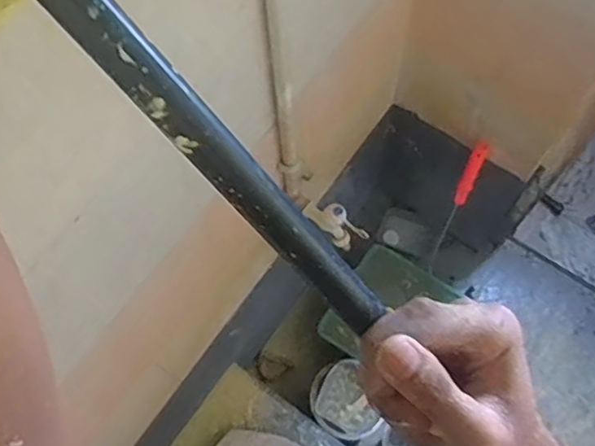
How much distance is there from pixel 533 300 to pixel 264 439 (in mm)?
916

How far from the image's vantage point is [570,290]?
6.231 ft

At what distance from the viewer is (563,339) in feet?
6.030

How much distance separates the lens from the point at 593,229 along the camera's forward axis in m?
1.954

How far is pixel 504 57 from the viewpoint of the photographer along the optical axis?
1184 mm

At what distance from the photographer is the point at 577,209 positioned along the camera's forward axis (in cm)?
203.5

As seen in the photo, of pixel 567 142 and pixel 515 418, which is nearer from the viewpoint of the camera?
pixel 515 418

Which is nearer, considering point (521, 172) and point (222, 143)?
point (222, 143)

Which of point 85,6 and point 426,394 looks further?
point 426,394

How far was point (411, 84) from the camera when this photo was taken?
1.303 metres

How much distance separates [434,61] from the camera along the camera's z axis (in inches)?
48.88

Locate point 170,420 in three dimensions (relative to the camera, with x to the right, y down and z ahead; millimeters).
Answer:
(-301, 468, 1514)

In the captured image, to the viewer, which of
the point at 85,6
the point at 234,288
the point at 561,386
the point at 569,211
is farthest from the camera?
the point at 569,211

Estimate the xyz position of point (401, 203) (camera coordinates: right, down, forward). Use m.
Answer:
(0.307, -0.056, 1.889)

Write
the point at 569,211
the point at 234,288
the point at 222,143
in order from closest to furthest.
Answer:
the point at 222,143 < the point at 234,288 < the point at 569,211

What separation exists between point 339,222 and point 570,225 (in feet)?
3.566

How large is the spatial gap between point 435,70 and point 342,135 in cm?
22.0

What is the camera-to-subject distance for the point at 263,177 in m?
0.248

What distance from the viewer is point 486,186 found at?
181.2 centimetres

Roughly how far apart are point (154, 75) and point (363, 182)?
5.472 ft

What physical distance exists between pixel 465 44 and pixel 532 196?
1.848 feet

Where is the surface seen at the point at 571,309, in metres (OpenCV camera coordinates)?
(0.799, 0.253, 1.876)

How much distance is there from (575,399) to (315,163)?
3.466 ft
